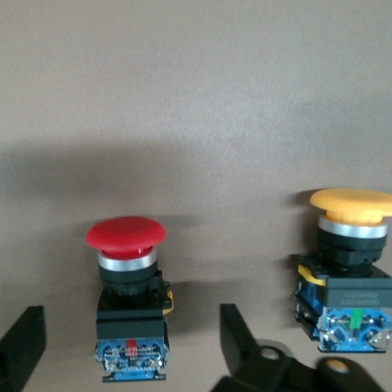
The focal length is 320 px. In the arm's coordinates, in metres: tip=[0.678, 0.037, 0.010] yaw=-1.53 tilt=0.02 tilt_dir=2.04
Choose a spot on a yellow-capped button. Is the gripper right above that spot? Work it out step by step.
Yellow-capped button: pixel (347, 270)
Spot straight below the gripper: (132, 312)
Gap right in the picture ≈ 0.104 m
Gap up in the picture ≈ 0.025 m
Picture right, in the arm's axes = (cos(yaw), sin(yaw)) = (cos(-1.53), sin(-1.53)) = (0.041, -0.999)
Picture up, in the arm's axes = (-sin(yaw), cos(yaw)) = (0.999, 0.041)
Move = gap right · picture right + gap up · picture up = 0.104 · (0.041, -0.999) + 0.025 · (0.999, 0.041) = (0.029, -0.103) m
New position = tip + move = (0.678, 0.037) + (0.029, -0.103) = (0.707, -0.066) m
Distance to move = √(0.029² + (-0.103)²) = 0.107 m
Lined up (within 0.02 m)? 0.107 ≥ 0.02, so no
